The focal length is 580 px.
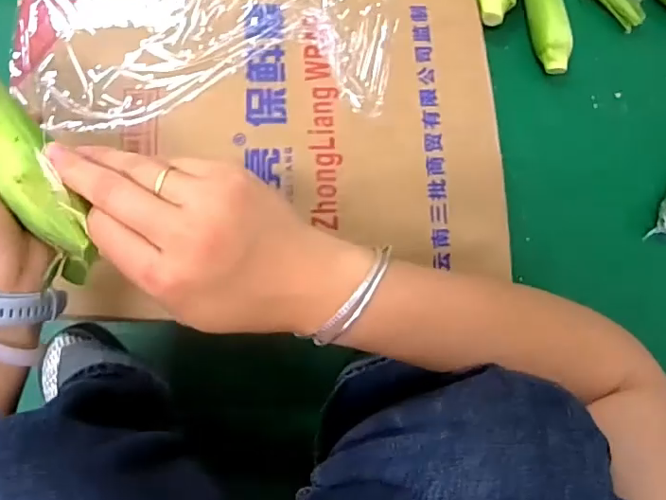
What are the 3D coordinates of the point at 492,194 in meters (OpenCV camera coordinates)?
(0.136, -0.043, 0.482)

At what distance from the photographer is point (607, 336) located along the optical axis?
0.317m

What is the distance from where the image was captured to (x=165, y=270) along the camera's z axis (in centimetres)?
23.9

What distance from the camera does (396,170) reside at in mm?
480

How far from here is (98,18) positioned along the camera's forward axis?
0.447 metres

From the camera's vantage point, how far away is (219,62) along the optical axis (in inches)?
18.20

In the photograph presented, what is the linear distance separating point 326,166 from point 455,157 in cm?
11.0

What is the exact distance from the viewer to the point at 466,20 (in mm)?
499

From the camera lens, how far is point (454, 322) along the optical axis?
0.298m

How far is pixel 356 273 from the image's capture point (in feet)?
0.927

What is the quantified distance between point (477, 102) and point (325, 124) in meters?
0.138

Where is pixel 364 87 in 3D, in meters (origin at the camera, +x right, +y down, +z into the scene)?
(0.028, -0.137, 0.481)

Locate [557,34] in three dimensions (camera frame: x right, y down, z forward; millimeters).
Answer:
(308, -270, 696)

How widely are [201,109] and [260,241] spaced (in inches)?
9.67

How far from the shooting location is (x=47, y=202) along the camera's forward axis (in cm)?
25.7
